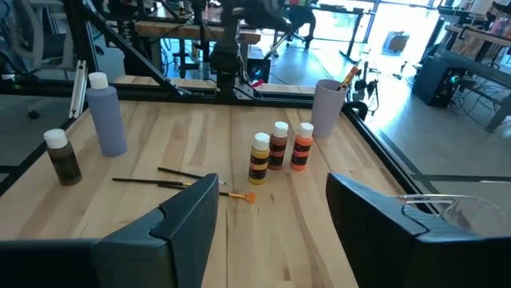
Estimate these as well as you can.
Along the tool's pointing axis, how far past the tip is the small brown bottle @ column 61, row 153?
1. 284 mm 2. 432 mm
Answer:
1.
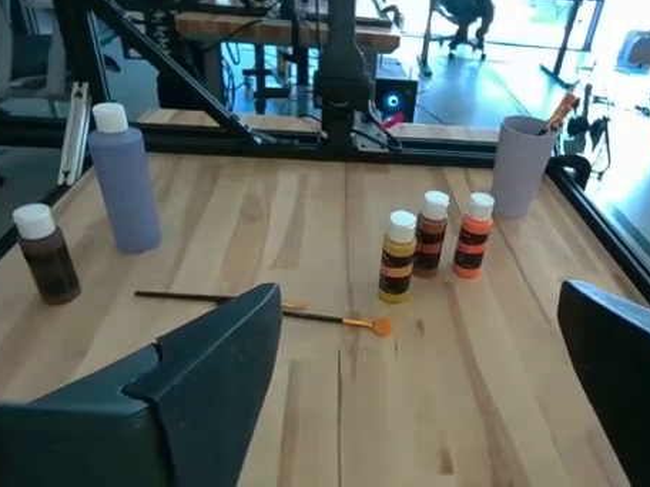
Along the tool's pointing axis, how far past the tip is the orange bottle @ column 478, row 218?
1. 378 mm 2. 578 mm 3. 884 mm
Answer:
1.
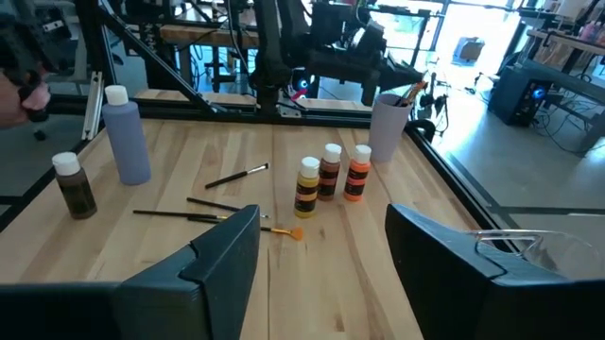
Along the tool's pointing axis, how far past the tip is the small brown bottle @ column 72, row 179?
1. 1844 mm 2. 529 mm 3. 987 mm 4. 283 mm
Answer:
4.
